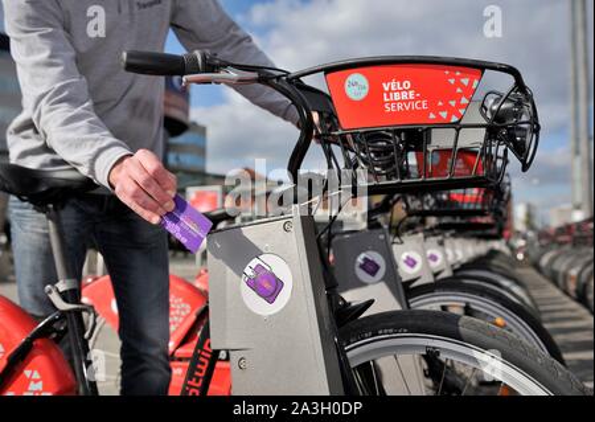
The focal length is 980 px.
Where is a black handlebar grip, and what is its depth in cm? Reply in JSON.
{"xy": [164, 64], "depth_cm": 138.9}
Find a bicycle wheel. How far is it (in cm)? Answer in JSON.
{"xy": [450, 356], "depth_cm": 151.6}
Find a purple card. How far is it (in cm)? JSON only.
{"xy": [187, 225], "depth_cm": 138.9}
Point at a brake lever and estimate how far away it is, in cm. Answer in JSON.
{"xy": [222, 77], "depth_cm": 139.1}
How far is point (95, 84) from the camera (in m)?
1.820
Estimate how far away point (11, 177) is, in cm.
171.3
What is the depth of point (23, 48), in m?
1.653
